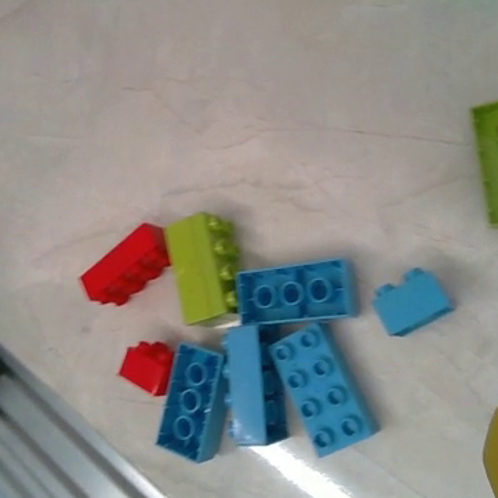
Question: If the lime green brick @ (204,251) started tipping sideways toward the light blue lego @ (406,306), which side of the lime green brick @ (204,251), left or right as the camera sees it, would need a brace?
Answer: Right

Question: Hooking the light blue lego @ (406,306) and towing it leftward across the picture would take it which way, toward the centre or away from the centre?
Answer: Toward the centre

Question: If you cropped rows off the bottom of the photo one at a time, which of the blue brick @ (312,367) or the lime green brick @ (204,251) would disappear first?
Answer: The blue brick

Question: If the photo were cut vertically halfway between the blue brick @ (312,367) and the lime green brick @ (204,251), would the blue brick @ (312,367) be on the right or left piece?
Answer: Right

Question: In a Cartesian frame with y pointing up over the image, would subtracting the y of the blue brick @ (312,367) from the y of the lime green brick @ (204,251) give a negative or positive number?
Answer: Positive

